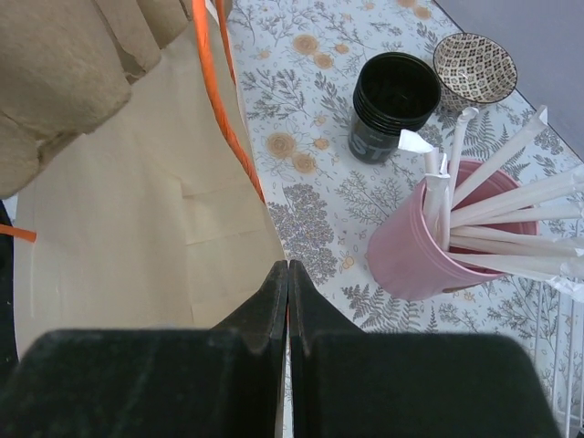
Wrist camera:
1. Estimate the lidless black cup's real width, not how big it looks in the image. Tell me briefly.
Probably around 8.0cm.
2. If I'm looking through this camera, how far away is the lidless black cup? Tell me briefly.
I'd say 44.0cm.
3. Please estimate the real-world length of the lidless black cup, taking its longest visible dimension. Tell me briefly.
Roughly 13.3cm.
